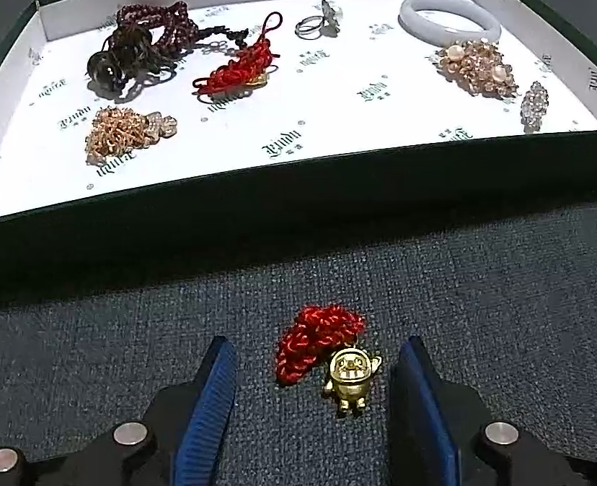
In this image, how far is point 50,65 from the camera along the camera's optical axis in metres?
0.23

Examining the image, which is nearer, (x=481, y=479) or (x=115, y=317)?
(x=481, y=479)

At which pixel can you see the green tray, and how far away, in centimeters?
(241, 229), 14.4 centimeters

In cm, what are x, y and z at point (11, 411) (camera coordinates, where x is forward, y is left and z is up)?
(11.3, 9.2, -5.4)

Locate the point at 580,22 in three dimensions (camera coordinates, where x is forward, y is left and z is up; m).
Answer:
(0.326, -0.268, 0.212)

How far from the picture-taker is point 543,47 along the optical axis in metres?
0.24

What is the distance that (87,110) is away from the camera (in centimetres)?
20.0

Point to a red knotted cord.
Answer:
(351, 375)

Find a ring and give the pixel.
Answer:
[314,22]

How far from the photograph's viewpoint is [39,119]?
0.647 feet

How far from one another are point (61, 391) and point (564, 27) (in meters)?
0.31

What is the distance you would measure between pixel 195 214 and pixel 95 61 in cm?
13.6

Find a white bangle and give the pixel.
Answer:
(452, 14)

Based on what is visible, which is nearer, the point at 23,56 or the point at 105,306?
the point at 105,306

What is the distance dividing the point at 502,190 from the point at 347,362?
0.09 metres

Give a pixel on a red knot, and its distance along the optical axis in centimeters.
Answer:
(239, 68), 19.7 centimeters

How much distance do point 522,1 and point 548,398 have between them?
0.26 m

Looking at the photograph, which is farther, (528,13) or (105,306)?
(528,13)

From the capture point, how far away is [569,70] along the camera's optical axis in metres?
0.22

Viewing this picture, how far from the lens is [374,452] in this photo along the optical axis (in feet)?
0.37

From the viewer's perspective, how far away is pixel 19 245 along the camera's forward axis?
0.12 metres

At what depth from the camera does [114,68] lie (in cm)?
20.5
